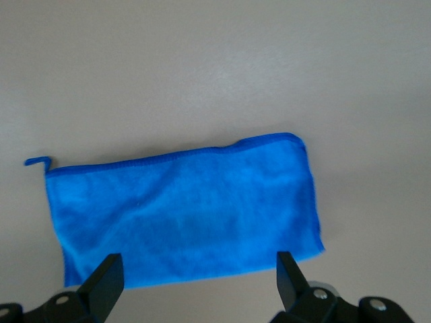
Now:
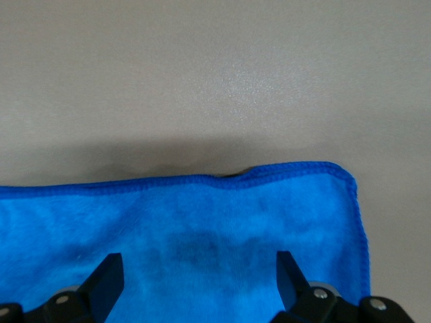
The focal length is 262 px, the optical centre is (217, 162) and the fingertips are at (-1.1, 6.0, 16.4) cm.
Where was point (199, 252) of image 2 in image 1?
[211, 196]
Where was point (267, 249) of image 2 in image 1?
[254, 190]
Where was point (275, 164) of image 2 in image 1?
[254, 137]
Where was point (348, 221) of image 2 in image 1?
[303, 169]
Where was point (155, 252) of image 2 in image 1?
[184, 198]
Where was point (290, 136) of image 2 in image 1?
[262, 119]
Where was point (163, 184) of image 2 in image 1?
[186, 154]
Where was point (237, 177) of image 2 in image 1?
[231, 146]
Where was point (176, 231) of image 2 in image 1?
[196, 184]
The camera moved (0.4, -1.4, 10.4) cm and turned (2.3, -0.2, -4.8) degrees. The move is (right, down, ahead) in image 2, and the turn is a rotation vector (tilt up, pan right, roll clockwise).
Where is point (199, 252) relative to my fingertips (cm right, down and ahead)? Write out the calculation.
Same point in image 1: (211, 196)
Lens distortion: small
With the camera's turn undone = (211, 196) rotated by (-2.3, 0.2, 4.8) degrees = (209, 206)
Parallax in y = 206 - 252 = -46 px
Pixels from centre = 206 - 162 = 44 px
Depth = (focal length * move down - pixels from centre * move ahead) / parallax = (262 * (-1.4) - 44 * 10.4) / (-46) = (-366.8 - 457.6) / (-46) = -824.4 / (-46) = 17.9 cm
Right of the camera = (x - centre x) * depth / focal length = (199 - 217) * 17.9 / 262 = -1.2 cm
Down from the camera = (y - centre y) * depth / focal length = (252 - 162) * 17.9 / 262 = 6.1 cm
From the fingertips = (right, down, depth) - fingertips = (-1.2, 6.1, 17.9) - (-1.1, 6.0, 16.4) = (-0.1, 0.1, 1.5) cm
Is that point where the fingertips would close? maybe
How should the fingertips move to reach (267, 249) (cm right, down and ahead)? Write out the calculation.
Same point in image 1: (254, 190)
Lens distortion: small
With the camera's turn undone = (254, 190) rotated by (-2.3, 0.2, 4.8) degrees = (252, 204)
Parallax in y = 204 - 249 = -45 px
Pixels from centre = 204 - 162 = 42 px
Depth = (focal length * move down - pixels from centre * move ahead) / parallax = (262 * (-1.4) - 42 * 10.4) / (-45) = (-366.8 - 436.8) / (-45) = -803.6 / (-45) = 17.9 cm
Right of the camera = (x - centre x) * depth / focal length = (267 - 217) * 17.9 / 262 = 3.4 cm
Down from the camera = (y - centre y) * depth / focal length = (249 - 162) * 17.9 / 262 = 5.9 cm
From the fingertips = (right, down, depth) - fingertips = (3.4, 5.9, 17.9) - (-1.1, 6.0, 16.4) = (4.5, -0.1, 1.5) cm
Is that point where the fingertips would close? maybe
